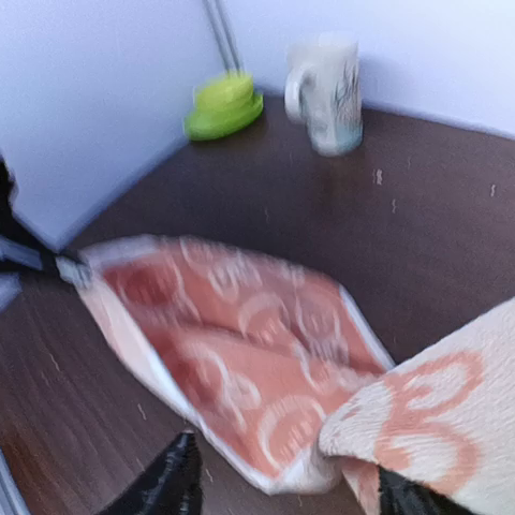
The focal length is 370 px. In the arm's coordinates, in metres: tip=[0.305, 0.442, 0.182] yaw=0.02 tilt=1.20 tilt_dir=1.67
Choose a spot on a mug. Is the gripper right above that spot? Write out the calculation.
Mug: at (323, 101)
Spot straight below the gripper: (341, 501)
Offset right in the image ≈ 0.035 m, ignoring height (the point only appears left of the landing spot because of the viewpoint)
Offset up in the image ≈ 0.397 m
Image right, in the arm's axes = (cos(yaw), sin(yaw)) = (cos(0.02), sin(0.02)) = (1.000, 0.020)
Image up, in the arm's axes = (-sin(yaw), cos(yaw)) = (-0.020, 1.000)
Move = offset right * image right + offset up * image up = 0.035 * (1.000, 0.020) + 0.397 * (-0.020, 1.000) = (0.027, 0.398) m
Target = tip + move = (0.305, 0.442) + (0.027, 0.398) = (0.332, 0.840) m
Distance to move = sqrt(0.027^2 + 0.398^2) = 0.399 m
Lined up (within 0.02 m)? 0.399 >= 0.02, so no
